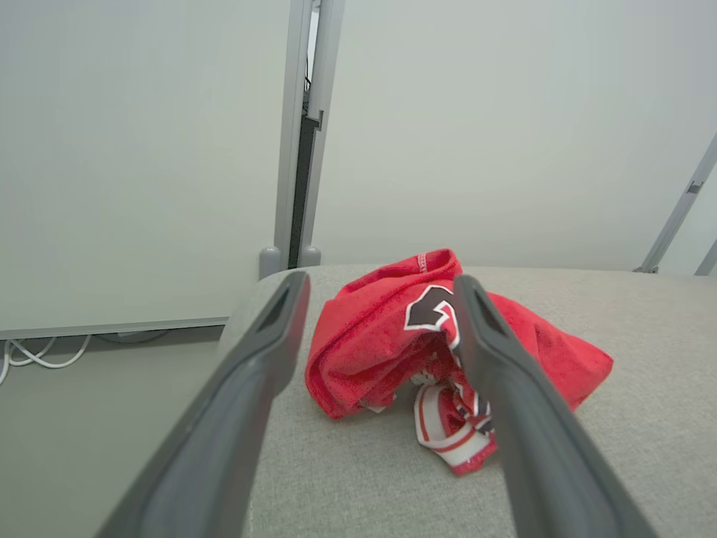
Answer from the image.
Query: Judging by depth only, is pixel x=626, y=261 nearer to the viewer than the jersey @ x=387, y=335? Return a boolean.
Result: false
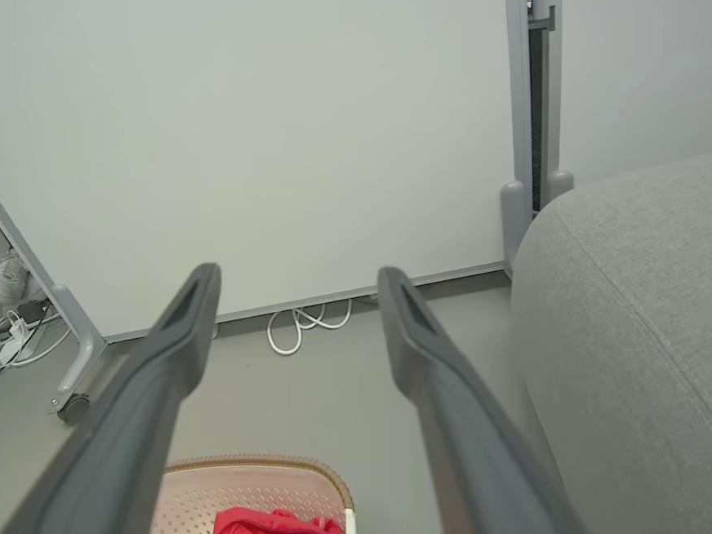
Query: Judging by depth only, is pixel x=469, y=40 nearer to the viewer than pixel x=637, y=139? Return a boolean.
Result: true
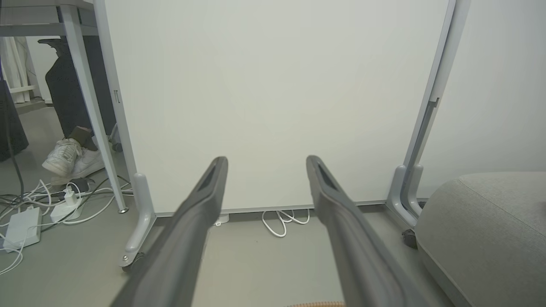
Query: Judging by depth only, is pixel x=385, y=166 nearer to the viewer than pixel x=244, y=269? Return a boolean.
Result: false
